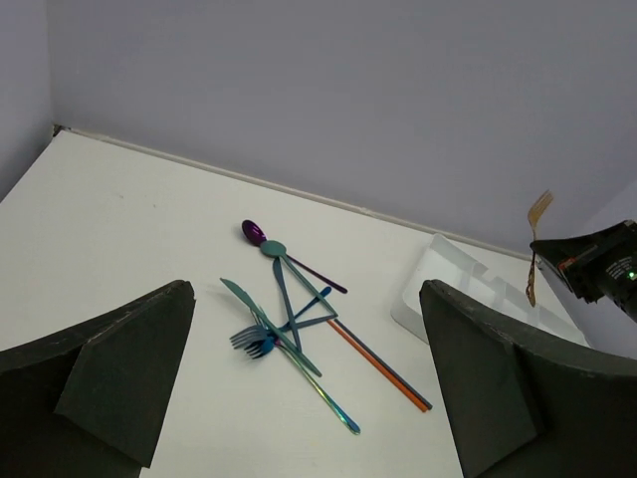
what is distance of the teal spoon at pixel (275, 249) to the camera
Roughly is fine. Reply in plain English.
The depth of the teal spoon at pixel (275, 249) is 25 in.
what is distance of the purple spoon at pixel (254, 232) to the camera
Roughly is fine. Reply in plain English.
The camera is separated from the purple spoon at pixel (254, 232) by 25 in.
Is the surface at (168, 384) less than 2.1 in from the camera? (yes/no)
no
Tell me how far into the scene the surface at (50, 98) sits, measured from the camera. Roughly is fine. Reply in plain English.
The camera sees the surface at (50, 98) at a depth of 26 in.
